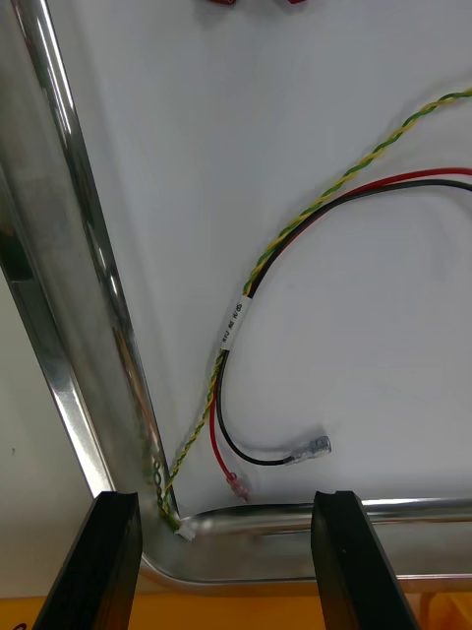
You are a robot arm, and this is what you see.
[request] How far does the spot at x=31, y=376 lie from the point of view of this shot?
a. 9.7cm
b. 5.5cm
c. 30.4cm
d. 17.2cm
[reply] d.
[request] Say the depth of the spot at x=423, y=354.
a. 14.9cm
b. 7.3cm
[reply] a.
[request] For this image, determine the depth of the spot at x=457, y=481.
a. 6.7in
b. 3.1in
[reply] a.
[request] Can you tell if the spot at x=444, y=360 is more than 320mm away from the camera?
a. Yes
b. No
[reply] b.
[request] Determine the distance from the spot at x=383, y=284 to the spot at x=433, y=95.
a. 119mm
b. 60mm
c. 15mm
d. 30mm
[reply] b.
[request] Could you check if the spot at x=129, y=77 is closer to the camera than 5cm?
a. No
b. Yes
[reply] a.
